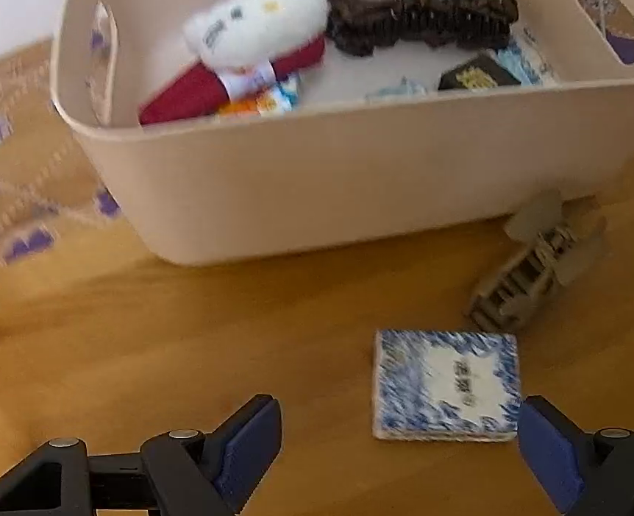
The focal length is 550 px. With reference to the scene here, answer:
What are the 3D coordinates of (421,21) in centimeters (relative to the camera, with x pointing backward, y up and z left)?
(-36.8, 17.5, -7.2)

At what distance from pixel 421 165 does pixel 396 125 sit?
33mm

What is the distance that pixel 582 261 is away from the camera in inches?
10.26

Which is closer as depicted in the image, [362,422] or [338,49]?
[362,422]

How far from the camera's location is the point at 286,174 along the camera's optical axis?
0.22 m

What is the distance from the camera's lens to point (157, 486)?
0.268 ft

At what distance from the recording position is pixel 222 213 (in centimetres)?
23.6

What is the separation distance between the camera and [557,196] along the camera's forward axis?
0.27 meters

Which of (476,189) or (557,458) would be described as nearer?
(557,458)

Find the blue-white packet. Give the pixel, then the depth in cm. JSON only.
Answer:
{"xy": [444, 386], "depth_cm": 24.6}

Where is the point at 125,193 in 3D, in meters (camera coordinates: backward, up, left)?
(-0.223, 0.028, 0.083)

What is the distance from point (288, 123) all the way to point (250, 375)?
129 mm

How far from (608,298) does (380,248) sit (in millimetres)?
131

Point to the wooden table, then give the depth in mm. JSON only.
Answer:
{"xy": [108, 353], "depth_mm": 273}

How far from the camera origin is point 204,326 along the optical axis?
0.28 metres

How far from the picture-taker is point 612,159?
0.818 ft

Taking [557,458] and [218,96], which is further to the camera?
[218,96]

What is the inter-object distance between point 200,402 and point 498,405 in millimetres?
144

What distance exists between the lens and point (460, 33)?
37.2 cm
